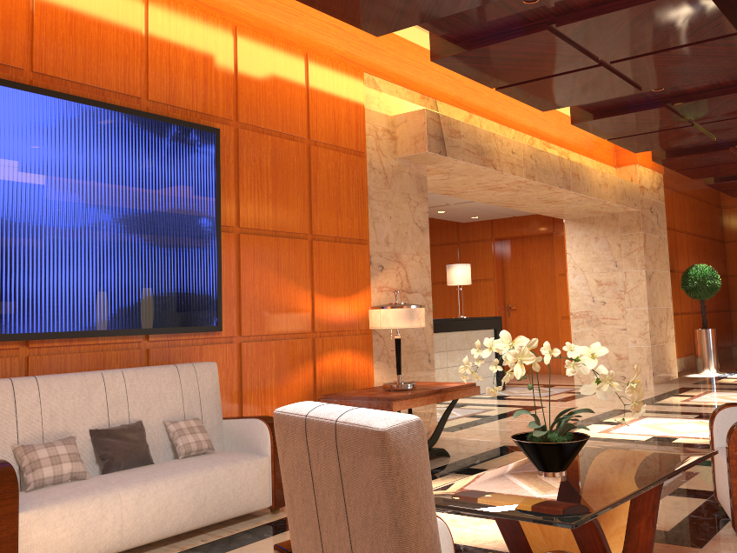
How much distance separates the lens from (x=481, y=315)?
1534 cm

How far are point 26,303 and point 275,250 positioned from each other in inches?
80.6

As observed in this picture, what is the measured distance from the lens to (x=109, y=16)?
494cm

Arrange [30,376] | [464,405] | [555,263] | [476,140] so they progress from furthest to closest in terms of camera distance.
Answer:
[555,263], [464,405], [476,140], [30,376]

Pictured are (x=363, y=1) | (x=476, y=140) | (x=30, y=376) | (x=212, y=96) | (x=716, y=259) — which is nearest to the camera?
(x=30, y=376)

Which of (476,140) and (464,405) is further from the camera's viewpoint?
(464,405)

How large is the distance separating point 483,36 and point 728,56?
7.13 feet

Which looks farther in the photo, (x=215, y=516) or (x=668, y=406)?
(x=668, y=406)

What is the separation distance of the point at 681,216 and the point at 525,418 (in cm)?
822

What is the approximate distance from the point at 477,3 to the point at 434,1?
0.30 meters

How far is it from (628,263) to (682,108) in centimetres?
458

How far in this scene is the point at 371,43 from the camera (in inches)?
284

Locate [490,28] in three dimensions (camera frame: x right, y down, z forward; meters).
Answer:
(0.94, -1.92, 5.83)

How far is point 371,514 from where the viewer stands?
173 cm

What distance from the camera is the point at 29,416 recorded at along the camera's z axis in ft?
13.5

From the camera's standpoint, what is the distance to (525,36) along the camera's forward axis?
18.9 ft

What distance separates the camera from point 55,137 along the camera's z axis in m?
4.55

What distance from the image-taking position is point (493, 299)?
15.2 m

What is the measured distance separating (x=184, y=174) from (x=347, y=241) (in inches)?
72.9

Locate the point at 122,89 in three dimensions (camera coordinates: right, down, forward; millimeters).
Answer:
(-1595, -1214, 4987)

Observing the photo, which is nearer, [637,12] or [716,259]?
[637,12]

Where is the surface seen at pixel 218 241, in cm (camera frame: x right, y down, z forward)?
(-106, -25, 548)

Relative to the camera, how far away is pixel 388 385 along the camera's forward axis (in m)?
6.10
